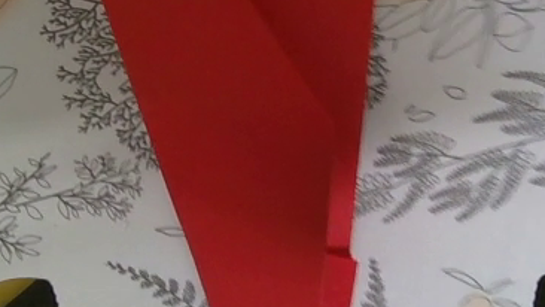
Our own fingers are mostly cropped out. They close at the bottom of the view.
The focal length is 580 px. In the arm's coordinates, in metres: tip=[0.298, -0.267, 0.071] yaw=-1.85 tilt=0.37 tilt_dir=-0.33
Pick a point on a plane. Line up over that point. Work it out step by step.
Plane: at (249, 103)
Where the gripper would land: (289, 216)
Gap right in the picture ≈ -0.009 m
Gap up in the picture ≈ 0.027 m
Picture right, in the arm's axes = (cos(yaw), sin(yaw)) = (cos(-1.85), sin(-1.85)) = (-0.276, -0.961)
Picture up, in the arm's axes = (-sin(yaw), cos(yaw)) = (0.961, -0.276)
Move = gap right * picture right + gap up * picture up = -0.009 * (-0.276, -0.961) + 0.027 * (0.961, -0.276) = (0.028, 0.001) m
New position = tip + move = (0.298, -0.267) + (0.028, 0.001) = (0.326, -0.266) m
Length of the move = sqrt(0.028^2 + 0.001^2) = 0.028 m
Lined up before moving (within 0.02 m)? 0.028 >= 0.02, so no
